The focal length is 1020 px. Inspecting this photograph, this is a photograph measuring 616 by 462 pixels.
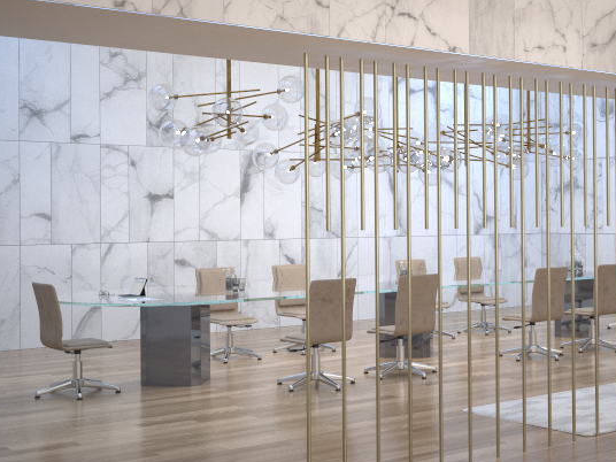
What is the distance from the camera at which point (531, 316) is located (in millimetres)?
10685

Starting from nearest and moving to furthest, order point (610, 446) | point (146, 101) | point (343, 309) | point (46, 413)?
point (343, 309), point (610, 446), point (46, 413), point (146, 101)

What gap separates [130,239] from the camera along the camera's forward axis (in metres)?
13.4

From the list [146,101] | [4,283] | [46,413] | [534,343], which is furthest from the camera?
[146,101]

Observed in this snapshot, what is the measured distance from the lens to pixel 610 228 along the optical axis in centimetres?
1628

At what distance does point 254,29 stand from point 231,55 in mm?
869

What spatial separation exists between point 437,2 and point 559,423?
3.35 metres

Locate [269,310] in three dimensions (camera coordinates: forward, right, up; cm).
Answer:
(1455, -53, -113)

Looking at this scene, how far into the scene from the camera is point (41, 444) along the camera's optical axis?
286 inches

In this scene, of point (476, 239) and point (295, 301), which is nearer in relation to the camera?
point (295, 301)

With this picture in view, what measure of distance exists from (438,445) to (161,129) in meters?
4.41

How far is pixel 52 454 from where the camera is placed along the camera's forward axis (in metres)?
6.94

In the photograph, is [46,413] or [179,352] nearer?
[46,413]

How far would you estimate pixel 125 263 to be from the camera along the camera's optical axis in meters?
13.4

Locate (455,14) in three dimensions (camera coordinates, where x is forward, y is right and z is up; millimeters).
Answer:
(5878, 861, 1266)

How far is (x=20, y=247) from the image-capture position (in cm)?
1264

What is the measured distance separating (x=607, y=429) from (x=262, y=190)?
811 centimetres

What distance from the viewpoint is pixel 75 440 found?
24.1 ft

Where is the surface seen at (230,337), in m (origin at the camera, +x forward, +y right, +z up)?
(11.40, -0.84, -1.17)

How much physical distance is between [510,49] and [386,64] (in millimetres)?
786

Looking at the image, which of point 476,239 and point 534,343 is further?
point 476,239

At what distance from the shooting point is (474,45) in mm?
5957

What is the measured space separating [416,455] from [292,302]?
5667mm
